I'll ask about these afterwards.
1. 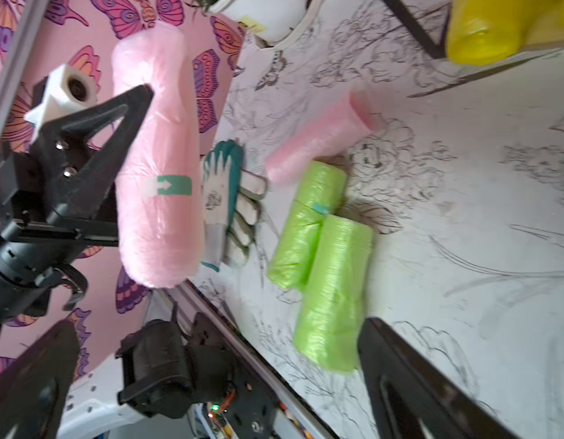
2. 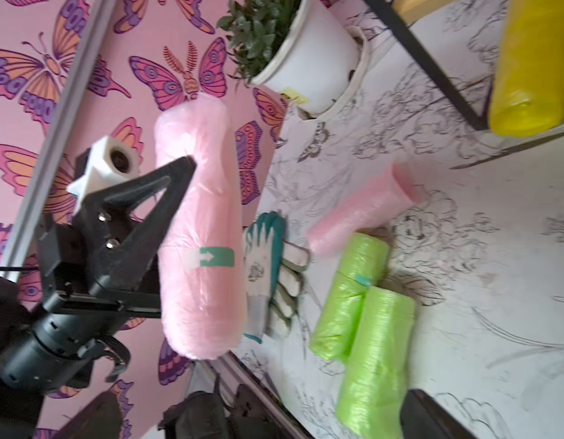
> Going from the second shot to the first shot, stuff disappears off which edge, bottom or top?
Top.
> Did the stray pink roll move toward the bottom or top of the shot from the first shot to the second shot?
Bottom.
